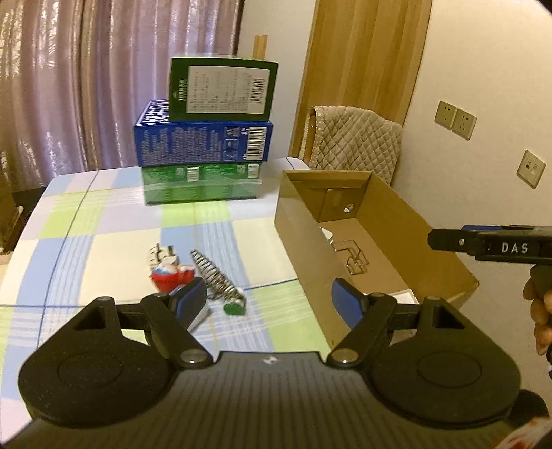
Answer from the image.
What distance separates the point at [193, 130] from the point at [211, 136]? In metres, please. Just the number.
0.039
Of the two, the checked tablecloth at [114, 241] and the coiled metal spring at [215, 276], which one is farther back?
checked tablecloth
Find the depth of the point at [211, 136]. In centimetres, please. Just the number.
48.2
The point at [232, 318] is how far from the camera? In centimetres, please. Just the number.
35.7
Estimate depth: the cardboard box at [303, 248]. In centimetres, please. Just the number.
40.1
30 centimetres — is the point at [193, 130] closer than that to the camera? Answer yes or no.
No.
